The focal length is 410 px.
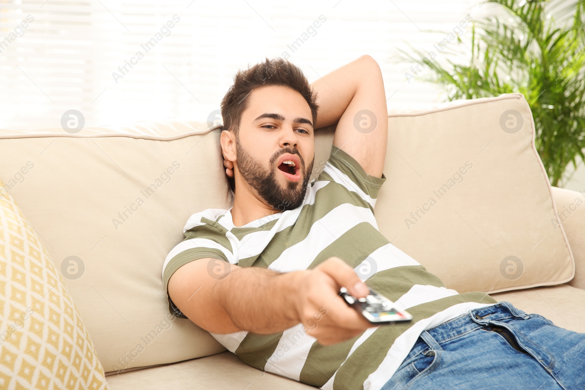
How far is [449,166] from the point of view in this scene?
4.30 feet

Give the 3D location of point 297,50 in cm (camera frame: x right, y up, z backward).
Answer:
(3, 82, -233)

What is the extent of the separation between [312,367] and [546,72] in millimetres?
1881

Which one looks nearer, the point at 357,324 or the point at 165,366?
the point at 357,324

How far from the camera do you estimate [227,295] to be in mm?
681

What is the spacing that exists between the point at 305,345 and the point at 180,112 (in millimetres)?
1776

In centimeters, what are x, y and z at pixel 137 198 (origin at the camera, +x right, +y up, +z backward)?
(-39, -1, -102)

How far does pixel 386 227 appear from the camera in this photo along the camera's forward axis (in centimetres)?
123

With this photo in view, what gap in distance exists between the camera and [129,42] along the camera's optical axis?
219 centimetres

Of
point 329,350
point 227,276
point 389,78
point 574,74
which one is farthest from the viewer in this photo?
point 389,78

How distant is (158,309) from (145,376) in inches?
5.8

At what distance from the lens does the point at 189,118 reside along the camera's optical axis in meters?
1.25

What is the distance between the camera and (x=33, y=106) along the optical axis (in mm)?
2146

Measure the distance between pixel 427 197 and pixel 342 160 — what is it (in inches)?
12.4

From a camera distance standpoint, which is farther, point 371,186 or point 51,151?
point 371,186

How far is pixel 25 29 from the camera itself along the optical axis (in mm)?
2098

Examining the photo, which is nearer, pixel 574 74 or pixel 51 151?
pixel 51 151

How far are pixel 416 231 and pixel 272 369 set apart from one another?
606mm

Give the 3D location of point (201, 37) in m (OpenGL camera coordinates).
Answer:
(-0.50, 0.86, -2.25)

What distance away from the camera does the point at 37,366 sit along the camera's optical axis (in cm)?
63

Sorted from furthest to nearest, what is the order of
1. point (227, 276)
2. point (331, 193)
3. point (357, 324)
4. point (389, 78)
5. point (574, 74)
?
point (389, 78)
point (574, 74)
point (331, 193)
point (227, 276)
point (357, 324)

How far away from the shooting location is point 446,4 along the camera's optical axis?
249cm

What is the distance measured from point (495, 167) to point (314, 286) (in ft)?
3.61
